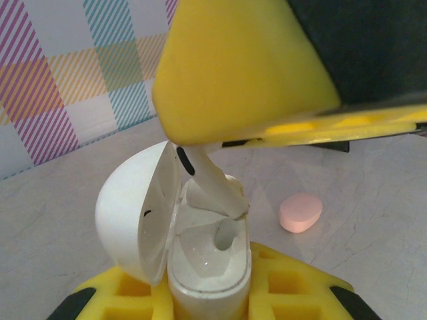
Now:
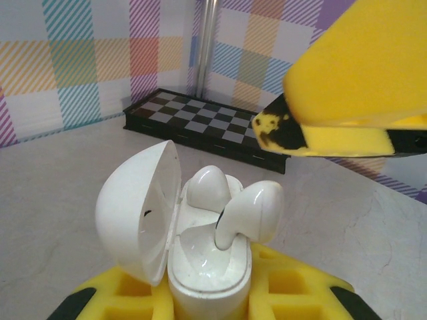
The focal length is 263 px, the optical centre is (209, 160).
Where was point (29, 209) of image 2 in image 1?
[92, 206]
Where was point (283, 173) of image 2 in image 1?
[347, 151]
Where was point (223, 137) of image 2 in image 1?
hidden
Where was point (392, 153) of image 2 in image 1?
moved
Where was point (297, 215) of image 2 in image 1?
[369, 197]
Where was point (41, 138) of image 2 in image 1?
[99, 140]
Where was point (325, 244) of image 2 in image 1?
[408, 228]
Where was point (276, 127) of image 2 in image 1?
moved
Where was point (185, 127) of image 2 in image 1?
hidden
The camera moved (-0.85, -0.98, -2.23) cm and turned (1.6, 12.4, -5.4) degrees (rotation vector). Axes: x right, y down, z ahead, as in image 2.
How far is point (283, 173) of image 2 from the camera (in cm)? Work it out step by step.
In image 1: (347, 151)
Lens distortion: small
With the camera's turn undone = (347, 151) rotated by (-1.6, -12.4, 5.4) degrees = (281, 168)
Shift in y = 168 - 173 = -5 px, too small to triangulate
Estimated depth: about 52.1 cm
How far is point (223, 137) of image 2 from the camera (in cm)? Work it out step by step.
In image 1: hidden, so can't triangulate
Estimated depth: about 52.6 cm
